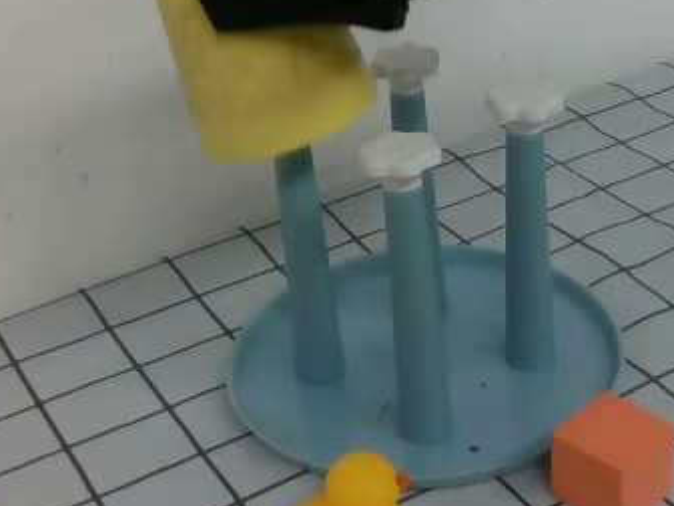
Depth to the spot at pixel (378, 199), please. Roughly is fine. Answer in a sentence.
From the look of it, the spot at pixel (378, 199) is 745 millimetres from the camera.

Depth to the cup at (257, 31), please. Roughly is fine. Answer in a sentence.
From the look of it, the cup at (257, 31) is 443 millimetres from the camera.

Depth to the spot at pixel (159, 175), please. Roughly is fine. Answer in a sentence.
From the look of it, the spot at pixel (159, 175) is 693 millimetres from the camera.

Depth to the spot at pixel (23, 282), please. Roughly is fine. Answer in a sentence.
From the look of it, the spot at pixel (23, 282) is 674 millimetres from the camera.

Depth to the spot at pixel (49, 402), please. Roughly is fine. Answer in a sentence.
From the look of it, the spot at pixel (49, 402) is 600 millimetres from the camera.

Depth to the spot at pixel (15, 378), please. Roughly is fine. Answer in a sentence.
From the look of it, the spot at pixel (15, 378) is 622 millimetres from the camera.

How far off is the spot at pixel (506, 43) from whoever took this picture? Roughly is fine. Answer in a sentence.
Along the camera's viewing axis, the spot at pixel (506, 43) is 809 millimetres out.

